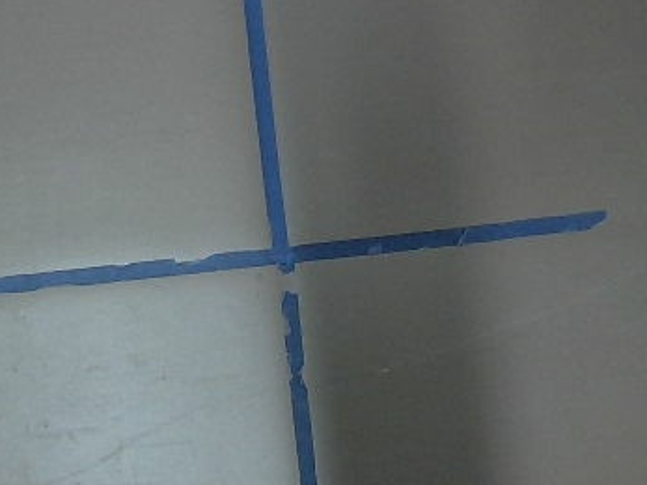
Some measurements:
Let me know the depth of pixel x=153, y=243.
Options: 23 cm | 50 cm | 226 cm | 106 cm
50 cm
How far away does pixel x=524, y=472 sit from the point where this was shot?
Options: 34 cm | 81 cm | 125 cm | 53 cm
53 cm
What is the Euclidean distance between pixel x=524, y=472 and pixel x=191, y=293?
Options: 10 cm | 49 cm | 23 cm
23 cm
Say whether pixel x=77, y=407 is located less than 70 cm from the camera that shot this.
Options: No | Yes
Yes
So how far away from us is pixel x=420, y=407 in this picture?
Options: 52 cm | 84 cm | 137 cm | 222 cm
52 cm
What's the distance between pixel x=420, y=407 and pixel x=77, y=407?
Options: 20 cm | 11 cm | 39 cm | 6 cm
20 cm
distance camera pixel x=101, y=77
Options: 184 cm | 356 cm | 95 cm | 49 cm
49 cm
